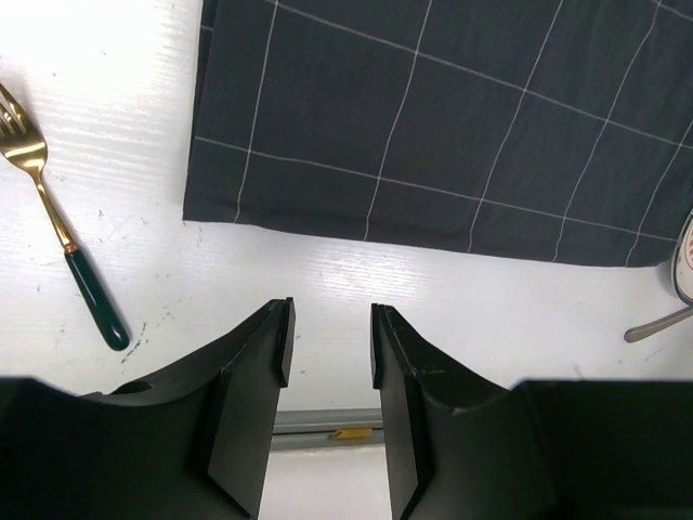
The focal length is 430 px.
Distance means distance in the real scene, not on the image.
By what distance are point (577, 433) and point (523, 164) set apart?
1.185 feet

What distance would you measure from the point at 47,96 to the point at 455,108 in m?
0.263

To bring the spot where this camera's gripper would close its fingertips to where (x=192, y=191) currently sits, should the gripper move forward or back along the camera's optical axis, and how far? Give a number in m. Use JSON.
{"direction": "forward", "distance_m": 0.127}

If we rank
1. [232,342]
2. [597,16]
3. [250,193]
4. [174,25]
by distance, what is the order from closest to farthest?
[232,342] → [174,25] → [250,193] → [597,16]

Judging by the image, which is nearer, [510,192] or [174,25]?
[174,25]

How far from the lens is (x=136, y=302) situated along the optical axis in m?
0.308

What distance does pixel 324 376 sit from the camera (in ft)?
1.286

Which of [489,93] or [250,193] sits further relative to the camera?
[489,93]

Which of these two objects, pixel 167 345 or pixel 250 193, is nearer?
pixel 250 193

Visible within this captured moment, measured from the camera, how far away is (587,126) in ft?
1.174

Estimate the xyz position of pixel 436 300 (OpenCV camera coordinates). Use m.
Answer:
(0.084, 0.034, 0.395)

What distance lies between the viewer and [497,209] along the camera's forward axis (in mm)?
365

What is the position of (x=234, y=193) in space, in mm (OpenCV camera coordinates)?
(-76, -48, 288)

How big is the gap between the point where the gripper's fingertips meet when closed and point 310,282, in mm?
197

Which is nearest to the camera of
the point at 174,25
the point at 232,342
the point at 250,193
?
the point at 232,342

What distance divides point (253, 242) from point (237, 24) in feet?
0.464

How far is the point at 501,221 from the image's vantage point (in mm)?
372

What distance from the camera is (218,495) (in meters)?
0.078

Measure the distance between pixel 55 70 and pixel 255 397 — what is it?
0.780ft

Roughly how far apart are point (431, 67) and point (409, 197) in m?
0.094

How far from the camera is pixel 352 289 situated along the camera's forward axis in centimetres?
36.0

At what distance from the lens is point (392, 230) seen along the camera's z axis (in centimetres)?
34.0

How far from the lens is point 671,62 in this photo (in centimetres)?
35.5

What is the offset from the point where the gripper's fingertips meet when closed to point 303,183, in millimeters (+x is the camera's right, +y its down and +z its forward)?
(-24, -74, 154)

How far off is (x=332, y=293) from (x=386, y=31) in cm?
19.7

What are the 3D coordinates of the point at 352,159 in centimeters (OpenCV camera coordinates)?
(0.4, -7.5, 30.8)

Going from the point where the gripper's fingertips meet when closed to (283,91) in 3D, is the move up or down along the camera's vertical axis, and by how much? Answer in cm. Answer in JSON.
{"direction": "up", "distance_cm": 12.8}
